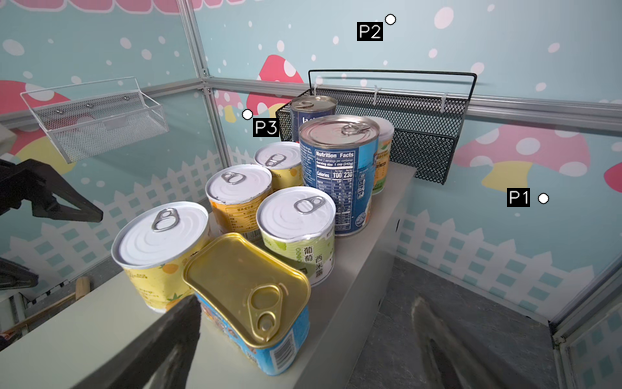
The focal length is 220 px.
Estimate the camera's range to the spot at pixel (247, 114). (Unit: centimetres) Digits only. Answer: 85.1
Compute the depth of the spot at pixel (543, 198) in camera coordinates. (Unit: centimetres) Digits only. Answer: 43.0
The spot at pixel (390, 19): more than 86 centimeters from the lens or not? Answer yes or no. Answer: No.
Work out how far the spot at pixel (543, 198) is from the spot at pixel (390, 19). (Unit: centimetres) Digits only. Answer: 45.6
